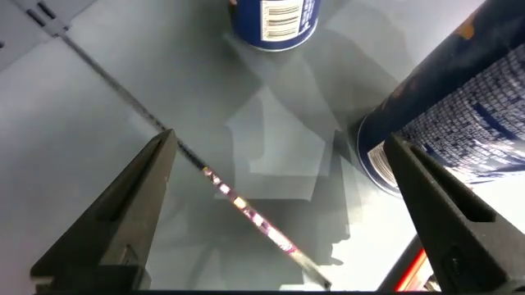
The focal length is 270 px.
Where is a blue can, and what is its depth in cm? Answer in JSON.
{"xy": [274, 24], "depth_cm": 17.0}
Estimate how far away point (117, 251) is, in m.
0.073
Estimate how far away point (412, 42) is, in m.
0.200
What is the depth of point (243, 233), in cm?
16.4
